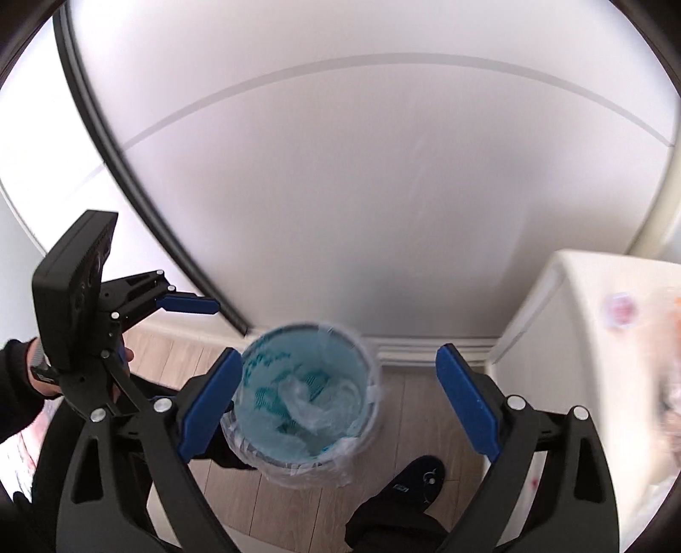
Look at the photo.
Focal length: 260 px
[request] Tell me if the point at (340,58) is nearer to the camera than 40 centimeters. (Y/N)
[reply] Y.
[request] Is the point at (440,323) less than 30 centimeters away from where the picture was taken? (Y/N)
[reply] N.
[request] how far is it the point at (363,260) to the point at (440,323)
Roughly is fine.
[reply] I'd say 25 centimeters.
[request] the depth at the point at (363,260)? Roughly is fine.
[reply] I'd say 42 centimeters.
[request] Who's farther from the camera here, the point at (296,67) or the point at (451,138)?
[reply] The point at (451,138) is more distant.
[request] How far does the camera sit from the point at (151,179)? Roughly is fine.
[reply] Somewhere near 32 centimeters.
